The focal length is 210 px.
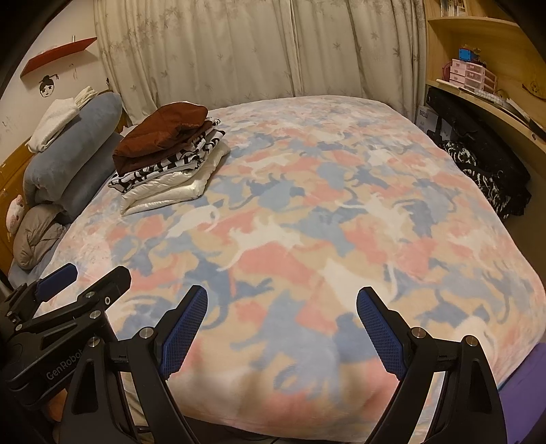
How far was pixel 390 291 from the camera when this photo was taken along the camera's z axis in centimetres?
30.6

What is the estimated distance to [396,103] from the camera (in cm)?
120.2

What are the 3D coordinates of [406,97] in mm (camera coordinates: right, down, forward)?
(979, -1003, 1151)

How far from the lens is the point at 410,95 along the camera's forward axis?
112.0 cm

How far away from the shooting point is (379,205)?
452 millimetres

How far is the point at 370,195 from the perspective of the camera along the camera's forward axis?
0.479 meters

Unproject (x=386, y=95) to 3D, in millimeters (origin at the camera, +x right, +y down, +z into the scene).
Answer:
(806, -994, 1187)

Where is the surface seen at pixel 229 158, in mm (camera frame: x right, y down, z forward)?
(-170, -232, 667)

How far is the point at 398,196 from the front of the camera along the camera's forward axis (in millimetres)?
468

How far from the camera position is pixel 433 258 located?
1.088 ft

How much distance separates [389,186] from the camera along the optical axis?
0.499 meters

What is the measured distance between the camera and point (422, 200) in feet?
1.468
